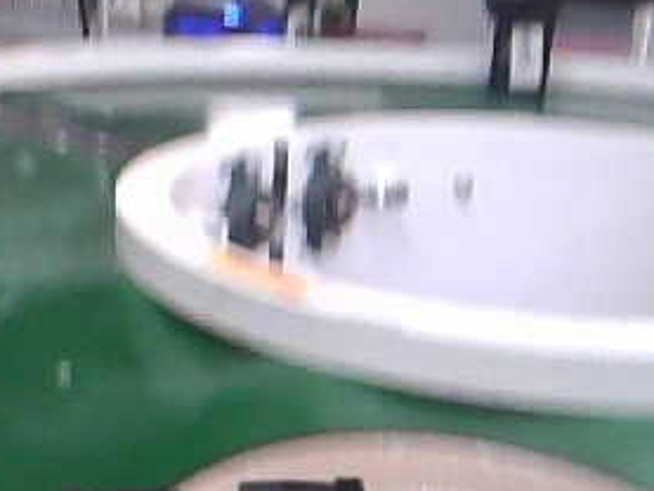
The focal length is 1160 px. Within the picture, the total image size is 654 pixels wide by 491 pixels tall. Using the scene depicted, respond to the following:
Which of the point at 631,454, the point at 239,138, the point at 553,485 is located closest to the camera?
the point at 553,485

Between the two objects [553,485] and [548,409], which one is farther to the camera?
[548,409]

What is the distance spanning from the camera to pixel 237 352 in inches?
25.09

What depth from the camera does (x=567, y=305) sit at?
3.712ft

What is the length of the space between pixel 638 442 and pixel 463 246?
578 millimetres

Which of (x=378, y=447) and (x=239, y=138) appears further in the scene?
(x=239, y=138)

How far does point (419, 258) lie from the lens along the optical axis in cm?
113.2

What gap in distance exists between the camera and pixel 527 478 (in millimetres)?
433

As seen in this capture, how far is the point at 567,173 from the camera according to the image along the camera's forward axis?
113.3 cm

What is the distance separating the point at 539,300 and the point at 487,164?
0.459 feet

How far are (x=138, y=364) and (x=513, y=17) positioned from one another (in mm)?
1005

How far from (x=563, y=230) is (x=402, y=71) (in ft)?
1.726

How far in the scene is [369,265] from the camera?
1.113 m

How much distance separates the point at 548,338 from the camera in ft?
1.955

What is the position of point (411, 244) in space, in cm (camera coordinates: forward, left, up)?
(112.8, -8.1, 0.1)

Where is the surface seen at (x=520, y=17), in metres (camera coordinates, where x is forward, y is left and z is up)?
(1.494, -0.238, 0.283)

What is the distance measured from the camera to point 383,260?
111.9 cm

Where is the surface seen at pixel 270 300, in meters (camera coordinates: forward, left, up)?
(0.631, 0.030, -0.030)

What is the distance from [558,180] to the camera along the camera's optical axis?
113.6 cm

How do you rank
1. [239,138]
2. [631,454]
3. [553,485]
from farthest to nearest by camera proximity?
[239,138], [631,454], [553,485]

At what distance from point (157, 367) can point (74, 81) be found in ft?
2.880

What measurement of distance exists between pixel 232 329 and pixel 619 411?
20.6cm
